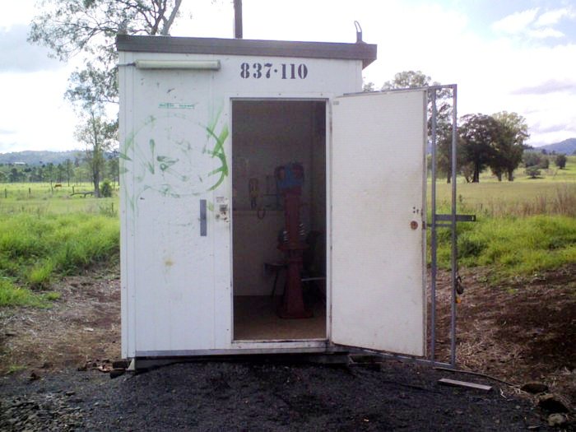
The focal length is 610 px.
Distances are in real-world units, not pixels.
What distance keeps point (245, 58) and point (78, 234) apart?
315 inches

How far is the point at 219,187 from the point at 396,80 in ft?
61.0

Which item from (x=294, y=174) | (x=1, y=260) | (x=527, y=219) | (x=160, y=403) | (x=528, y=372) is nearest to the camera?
(x=160, y=403)

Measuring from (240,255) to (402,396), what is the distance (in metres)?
3.30

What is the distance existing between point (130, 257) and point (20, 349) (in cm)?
232

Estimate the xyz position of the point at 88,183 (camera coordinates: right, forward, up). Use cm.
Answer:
(-1261, 3834, 208)

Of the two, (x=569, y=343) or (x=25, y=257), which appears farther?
(x=25, y=257)

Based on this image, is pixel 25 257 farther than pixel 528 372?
Yes

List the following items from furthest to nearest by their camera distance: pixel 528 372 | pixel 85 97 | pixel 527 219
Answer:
pixel 85 97 → pixel 527 219 → pixel 528 372

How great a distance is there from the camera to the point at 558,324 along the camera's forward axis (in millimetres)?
6148

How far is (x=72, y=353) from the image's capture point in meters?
6.16

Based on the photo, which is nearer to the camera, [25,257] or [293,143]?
[293,143]

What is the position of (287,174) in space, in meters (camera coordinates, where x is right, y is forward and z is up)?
(0.00, 6.77, 0.47)

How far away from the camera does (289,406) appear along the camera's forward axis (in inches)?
167

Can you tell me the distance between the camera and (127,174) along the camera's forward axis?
15.7 feet

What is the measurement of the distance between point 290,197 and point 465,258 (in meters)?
4.88

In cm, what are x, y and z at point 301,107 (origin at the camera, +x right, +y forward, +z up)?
(17, 744, 133)

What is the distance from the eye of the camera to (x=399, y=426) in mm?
3928

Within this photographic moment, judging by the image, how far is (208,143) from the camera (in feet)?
15.8

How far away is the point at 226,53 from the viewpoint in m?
4.80

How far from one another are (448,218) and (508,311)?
2.91 metres

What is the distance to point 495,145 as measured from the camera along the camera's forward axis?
69.3 ft

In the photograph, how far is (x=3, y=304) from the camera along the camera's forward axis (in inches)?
301
